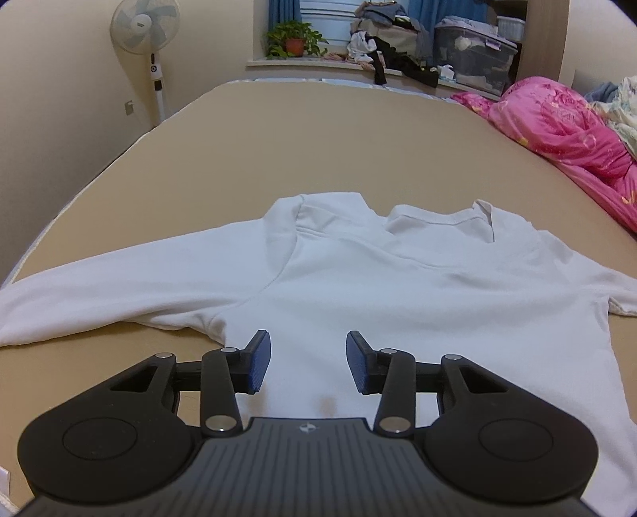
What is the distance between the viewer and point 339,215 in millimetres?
338

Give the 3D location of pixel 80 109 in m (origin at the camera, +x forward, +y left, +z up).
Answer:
(1.014, 1.183, 0.800)

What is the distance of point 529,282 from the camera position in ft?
0.917

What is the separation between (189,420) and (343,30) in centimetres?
249.0

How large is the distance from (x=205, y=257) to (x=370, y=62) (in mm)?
1779

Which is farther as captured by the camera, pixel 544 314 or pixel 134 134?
pixel 134 134

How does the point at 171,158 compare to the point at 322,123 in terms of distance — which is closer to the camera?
the point at 171,158

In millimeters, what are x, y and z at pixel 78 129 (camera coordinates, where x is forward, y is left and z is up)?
(1051, 1190, 697)

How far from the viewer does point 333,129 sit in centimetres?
63.5

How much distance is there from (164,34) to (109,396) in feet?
6.039

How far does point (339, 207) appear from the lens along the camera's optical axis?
0.348 m

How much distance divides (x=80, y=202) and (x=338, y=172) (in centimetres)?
45.3

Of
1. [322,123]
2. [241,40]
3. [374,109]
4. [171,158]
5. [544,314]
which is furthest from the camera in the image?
[241,40]

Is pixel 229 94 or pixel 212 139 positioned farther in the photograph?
pixel 229 94

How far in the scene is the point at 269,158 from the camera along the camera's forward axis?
50.1 centimetres

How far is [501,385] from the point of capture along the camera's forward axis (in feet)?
0.232

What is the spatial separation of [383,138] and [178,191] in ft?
1.481

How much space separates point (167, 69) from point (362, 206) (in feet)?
6.068

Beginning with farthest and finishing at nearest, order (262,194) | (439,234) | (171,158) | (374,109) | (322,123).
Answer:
(374,109), (322,123), (171,158), (262,194), (439,234)

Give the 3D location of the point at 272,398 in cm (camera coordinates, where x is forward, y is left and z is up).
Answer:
(19.2, 2.7, -9.3)

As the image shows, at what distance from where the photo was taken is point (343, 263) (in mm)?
290

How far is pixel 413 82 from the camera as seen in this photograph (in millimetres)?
1527

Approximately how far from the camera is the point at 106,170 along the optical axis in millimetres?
480
